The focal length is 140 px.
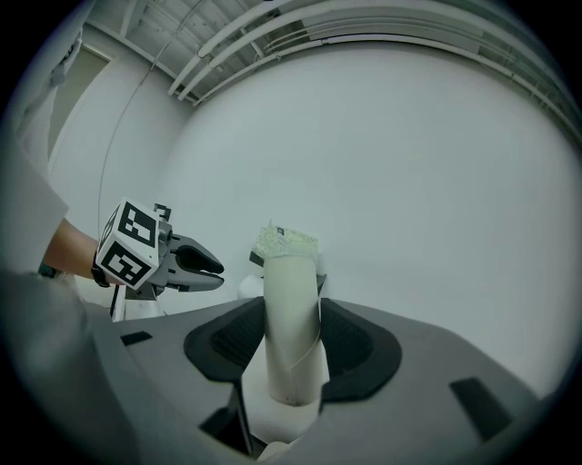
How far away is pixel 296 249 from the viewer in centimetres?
30.0

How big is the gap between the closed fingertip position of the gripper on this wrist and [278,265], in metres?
0.03

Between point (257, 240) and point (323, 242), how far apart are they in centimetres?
16.1

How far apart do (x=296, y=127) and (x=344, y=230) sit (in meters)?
0.42

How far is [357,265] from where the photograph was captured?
0.29 metres

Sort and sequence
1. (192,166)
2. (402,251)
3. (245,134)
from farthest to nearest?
1. (192,166)
2. (245,134)
3. (402,251)

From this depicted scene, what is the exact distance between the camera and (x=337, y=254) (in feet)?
1.03

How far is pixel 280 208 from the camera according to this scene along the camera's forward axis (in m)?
0.41

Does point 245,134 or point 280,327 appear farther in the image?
point 245,134

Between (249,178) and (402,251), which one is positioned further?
(249,178)

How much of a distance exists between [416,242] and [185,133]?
2.26 meters

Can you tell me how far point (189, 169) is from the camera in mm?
824

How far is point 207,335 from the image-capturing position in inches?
2.05

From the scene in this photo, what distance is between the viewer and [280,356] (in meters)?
0.10

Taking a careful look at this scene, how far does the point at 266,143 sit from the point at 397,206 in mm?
503

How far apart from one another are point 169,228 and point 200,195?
59.2 centimetres

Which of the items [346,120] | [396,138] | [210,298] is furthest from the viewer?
[210,298]

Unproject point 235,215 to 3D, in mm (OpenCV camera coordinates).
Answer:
(-209, -57, 488)

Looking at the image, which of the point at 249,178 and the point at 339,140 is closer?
the point at 339,140

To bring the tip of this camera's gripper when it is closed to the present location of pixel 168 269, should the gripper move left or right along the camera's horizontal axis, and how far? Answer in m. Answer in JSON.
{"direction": "left", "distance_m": 0.166}

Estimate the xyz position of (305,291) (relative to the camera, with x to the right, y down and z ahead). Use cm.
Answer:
(1.0, 4.8, 10.1)

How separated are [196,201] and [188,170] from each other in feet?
1.35

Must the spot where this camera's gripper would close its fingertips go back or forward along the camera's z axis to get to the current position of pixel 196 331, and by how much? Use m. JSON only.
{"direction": "back", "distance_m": 0.054}

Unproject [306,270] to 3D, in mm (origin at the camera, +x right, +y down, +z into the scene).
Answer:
(11, 31, 105)

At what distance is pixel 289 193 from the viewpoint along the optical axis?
400mm

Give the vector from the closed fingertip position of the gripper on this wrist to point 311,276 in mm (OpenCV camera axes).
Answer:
(22, -16, 0)

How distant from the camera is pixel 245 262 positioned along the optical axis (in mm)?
434
